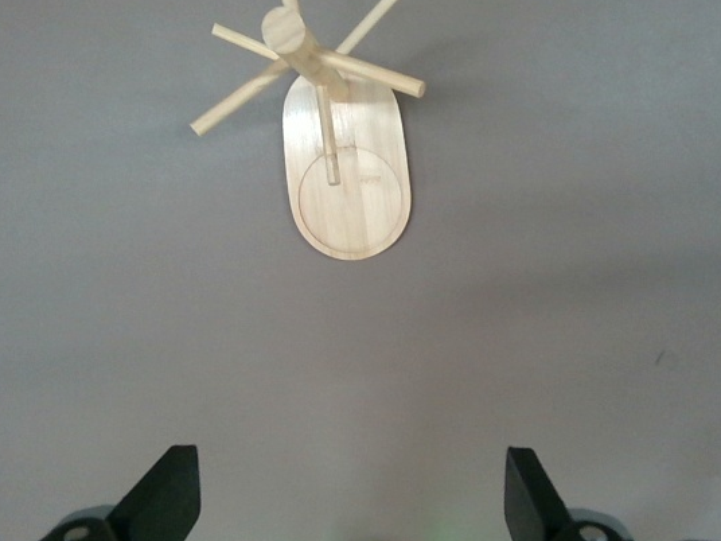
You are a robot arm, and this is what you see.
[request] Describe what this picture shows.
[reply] A light wooden stand with several pegs and a rounded base is on a plain grey surface, with two black gripper fingers at the bottom edge.
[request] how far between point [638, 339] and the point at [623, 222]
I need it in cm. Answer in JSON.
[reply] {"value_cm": 14.7}
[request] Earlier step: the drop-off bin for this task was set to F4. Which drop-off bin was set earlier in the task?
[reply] The drop-off bin was set to F4.
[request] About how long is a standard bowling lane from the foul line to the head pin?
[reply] It is 60 feet long, or about 18.3 metres.
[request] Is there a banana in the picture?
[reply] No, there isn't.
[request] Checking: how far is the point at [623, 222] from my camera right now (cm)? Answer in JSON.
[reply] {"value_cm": 59.0}
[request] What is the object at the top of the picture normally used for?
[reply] Hanging mugs or cups
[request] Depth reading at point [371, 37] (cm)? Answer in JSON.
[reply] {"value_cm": 56.7}
